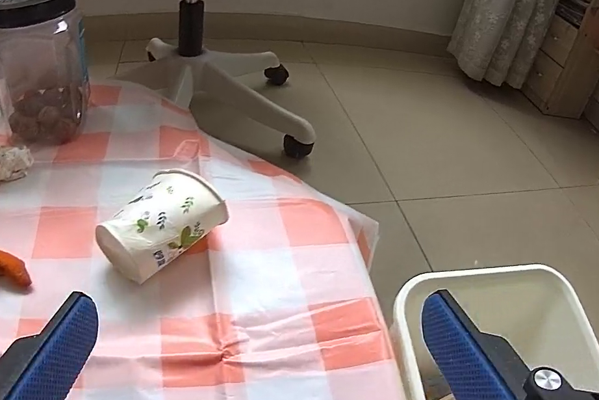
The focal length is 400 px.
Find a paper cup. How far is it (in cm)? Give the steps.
Location: (177, 210)
Endpoints: (138, 192), (182, 251)
Span in pixels = √((182 - 138)² + (251 - 192)²) = 74 px
Real span ≈ 5.5 cm
Depth = focal length × real span / span in pixels = 400 × 5.5 / 74 = 29.7 cm
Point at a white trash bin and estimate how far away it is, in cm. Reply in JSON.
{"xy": [527, 304], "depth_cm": 35.3}
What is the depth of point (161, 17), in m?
1.175
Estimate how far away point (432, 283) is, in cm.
32.0
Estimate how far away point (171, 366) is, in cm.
24.5
